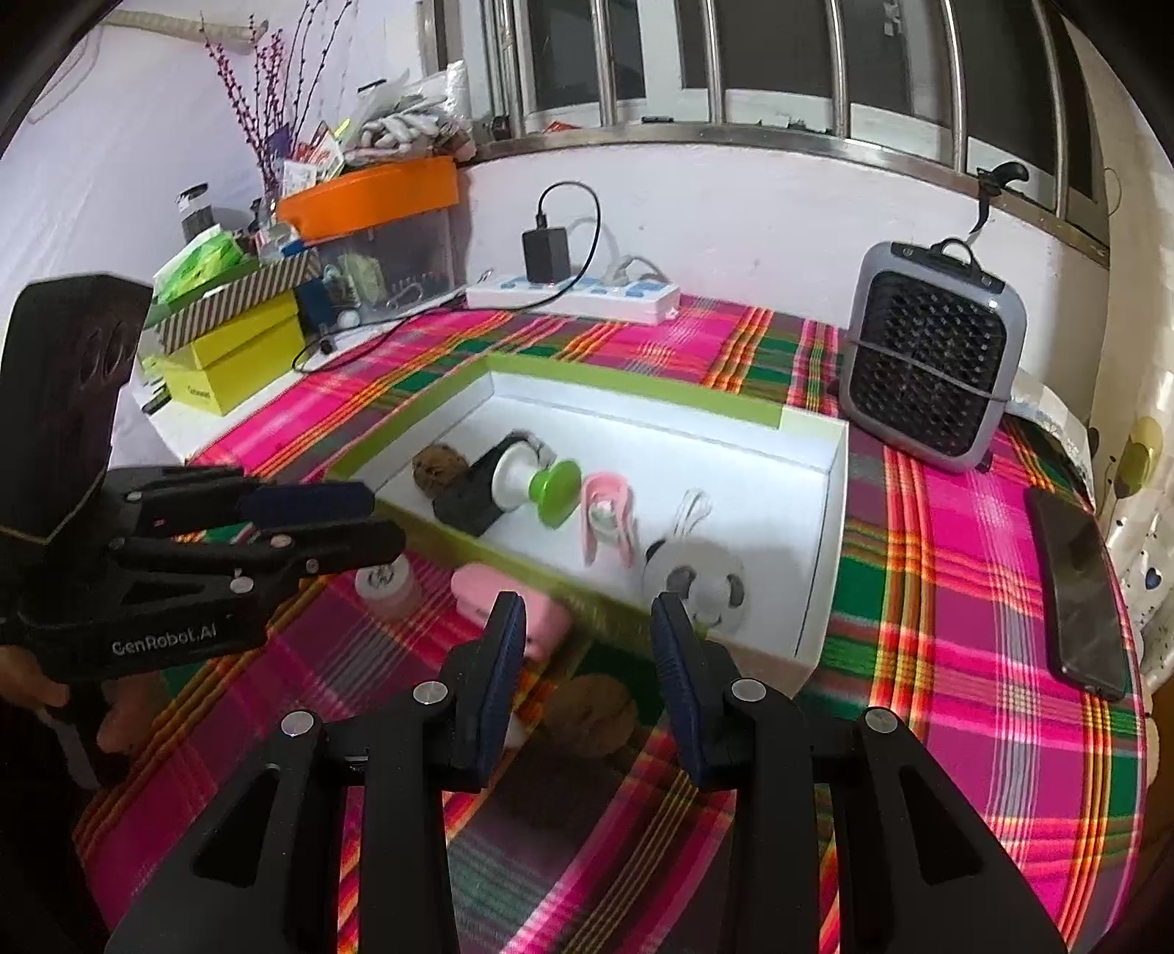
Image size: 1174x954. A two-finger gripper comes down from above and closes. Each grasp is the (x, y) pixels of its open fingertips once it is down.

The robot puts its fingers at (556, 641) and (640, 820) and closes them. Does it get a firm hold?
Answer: No

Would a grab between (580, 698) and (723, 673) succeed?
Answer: No

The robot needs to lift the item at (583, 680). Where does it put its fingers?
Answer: [[517, 735], [667, 712]]

